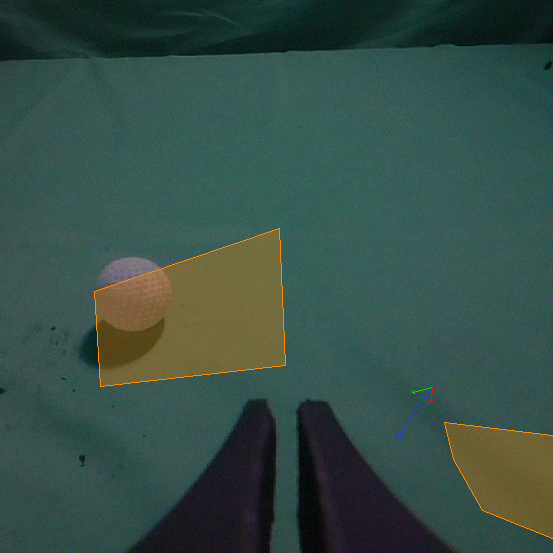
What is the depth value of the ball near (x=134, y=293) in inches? approx. 12.0 inches
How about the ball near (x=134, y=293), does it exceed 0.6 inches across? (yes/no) yes
